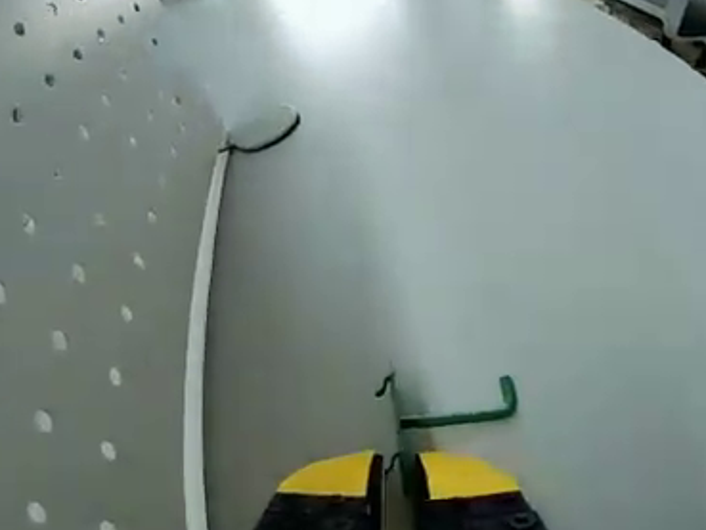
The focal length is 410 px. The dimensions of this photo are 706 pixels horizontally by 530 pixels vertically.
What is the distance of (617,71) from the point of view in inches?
8.37

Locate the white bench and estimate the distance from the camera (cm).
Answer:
(576,217), 15.7 cm

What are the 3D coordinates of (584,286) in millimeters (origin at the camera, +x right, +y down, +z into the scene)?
(88, 8, 137)

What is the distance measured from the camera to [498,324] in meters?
0.140

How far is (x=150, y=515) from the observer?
4.06 inches

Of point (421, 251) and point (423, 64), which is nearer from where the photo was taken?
point (421, 251)

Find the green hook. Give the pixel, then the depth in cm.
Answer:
(452, 419), 12.4 cm

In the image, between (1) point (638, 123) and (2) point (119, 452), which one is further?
(1) point (638, 123)

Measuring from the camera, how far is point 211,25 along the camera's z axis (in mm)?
626

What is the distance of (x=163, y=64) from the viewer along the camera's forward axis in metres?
0.201

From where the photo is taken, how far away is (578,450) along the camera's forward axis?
104mm

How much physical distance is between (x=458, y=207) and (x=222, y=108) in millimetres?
255

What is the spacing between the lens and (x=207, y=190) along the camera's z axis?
0.764ft

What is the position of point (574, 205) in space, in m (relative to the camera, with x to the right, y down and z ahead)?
(0.098, -0.027, 0.160)

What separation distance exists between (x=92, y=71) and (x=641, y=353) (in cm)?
24.4

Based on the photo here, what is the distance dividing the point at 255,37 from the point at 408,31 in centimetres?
23.7

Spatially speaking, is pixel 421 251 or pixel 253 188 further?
pixel 253 188

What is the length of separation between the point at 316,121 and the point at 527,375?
21.1 centimetres

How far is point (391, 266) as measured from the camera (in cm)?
17.2
